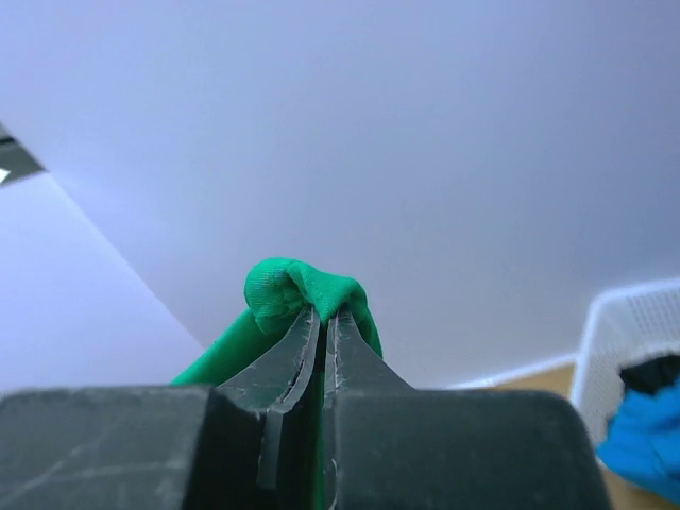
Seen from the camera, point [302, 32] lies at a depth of 66.2 centimetres.
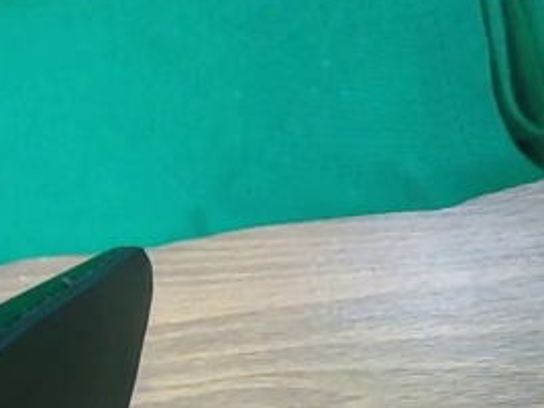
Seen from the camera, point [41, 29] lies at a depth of 27.8 centimetres.
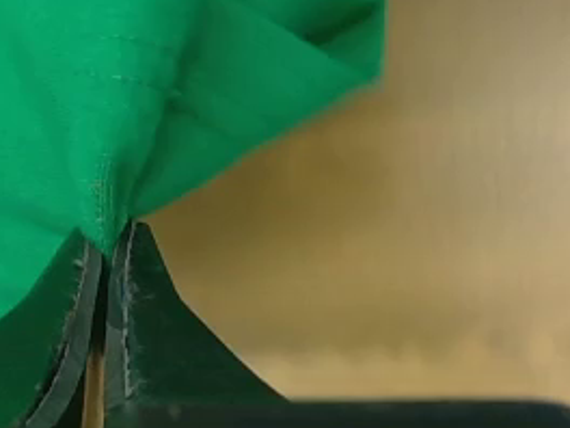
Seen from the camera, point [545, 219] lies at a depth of 30.3 centimetres.
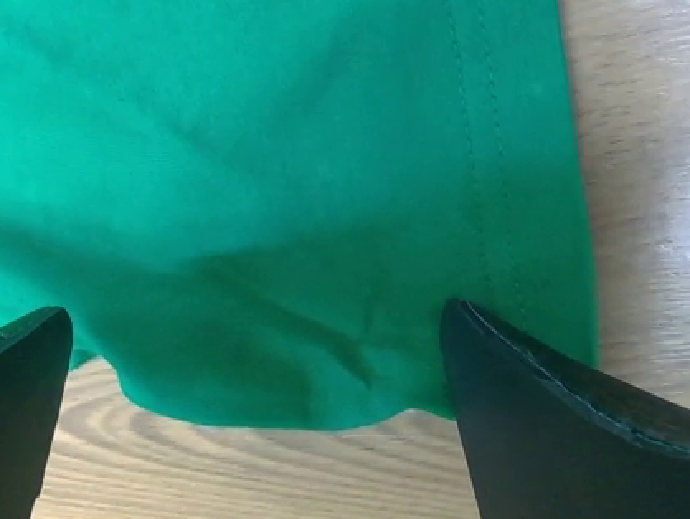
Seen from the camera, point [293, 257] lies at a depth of 15.9 centimetres.
